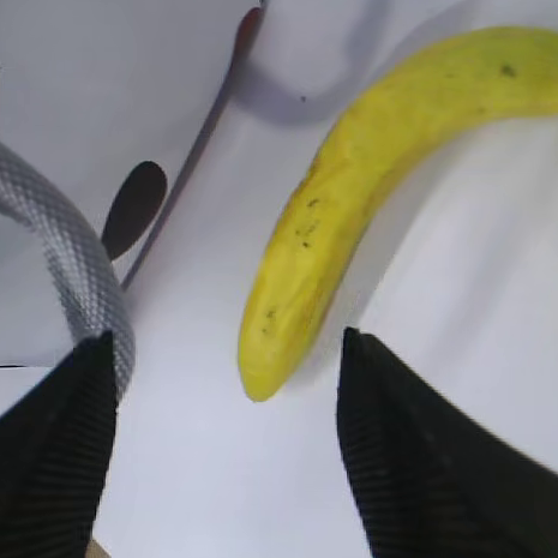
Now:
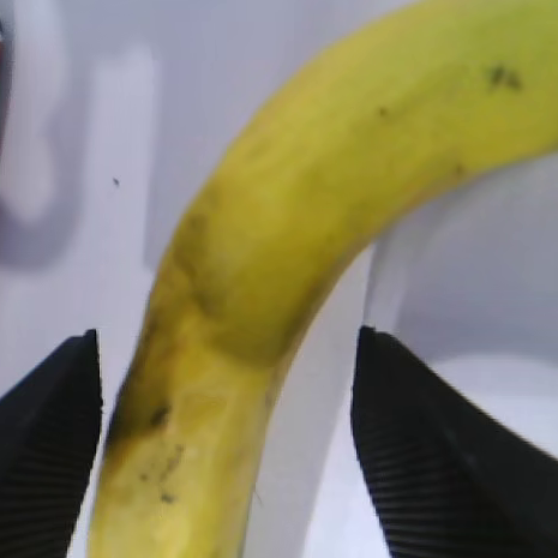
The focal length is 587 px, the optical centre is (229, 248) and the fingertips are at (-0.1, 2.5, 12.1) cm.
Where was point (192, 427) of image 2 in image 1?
[326, 212]
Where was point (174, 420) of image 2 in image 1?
[318, 207]
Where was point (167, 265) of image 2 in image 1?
[330, 139]
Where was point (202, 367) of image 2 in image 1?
[336, 186]
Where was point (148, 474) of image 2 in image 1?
[299, 231]
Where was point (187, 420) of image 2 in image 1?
[325, 208]
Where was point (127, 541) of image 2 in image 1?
[281, 264]
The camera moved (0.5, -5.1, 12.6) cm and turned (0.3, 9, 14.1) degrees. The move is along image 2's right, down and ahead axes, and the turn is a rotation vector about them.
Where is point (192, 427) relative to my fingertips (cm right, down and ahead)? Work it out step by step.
Same point in image 1: (326, 212)
Lens distortion: small
Corrected for the turn = (326, 212) rotated by (-0.3, -9, -14.1) degrees = (223, 204)
Disparity in y = 204 − 427 = -223 px
Pixels from centre = 204 − 248 = -44 px
Depth = (focal length × move down − pixels from centre × move ahead) ÷ disparity = (587 × (-5.1) − (-44) × 12.6) ÷ (-223) = (-2993.7 − (-554.4)) ÷ (-223) = -2439.3 ÷ (-223) = 10.9 cm
Right of the camera = (x − centre x) × depth ÷ focal length = (192 − 229) × 10.9 ÷ 587 = -0.7 cm
Down from the camera = (y − centre y) × depth ÷ focal length = (427 − 248) × 10.9 ÷ 587 = 3.3 cm
From the fingertips = (right, down, depth) − fingertips = (-0.7, 3.3, 10.9) − (-0.1, 2.5, 12.1) = (-0.6, 0.8, -1.2) cm
If I closed now, would that point be between the fingertips? yes
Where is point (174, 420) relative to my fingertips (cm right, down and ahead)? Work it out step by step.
Same point in image 1: (318, 207)
Lens distortion: small
Corrected for the turn = (318, 207) rotated by (-0.3, -9, -14.1) degrees = (214, 201)
Disparity in y = 201 − 420 = -219 px
Pixels from centre = 201 − 248 = -47 px
Depth = (focal length × move down − pixels from centre × move ahead) ÷ disparity = (587 × (-5.1) − (-47) × 12.6) ÷ (-219) = (-2993.7 − (-592.2)) ÷ (-219) = -2401.5 ÷ (-219) = 11.0 cm
Right of the camera = (x − centre x) × depth ÷ focal length = (174 − 229) × 11.0 ÷ 587 = -1.0 cm
Down from the camera = (y − centre y) × depth ÷ focal length = (420 − 248) × 11.0 ÷ 587 = 3.2 cm
From the fingertips = (right, down, depth) − fingertips = (-1.0, 3.2, 11.0) − (-0.1, 2.5, 12.1) = (-0.9, 0.7, -1.1) cm
If I closed now, would that point be between the fingertips? yes
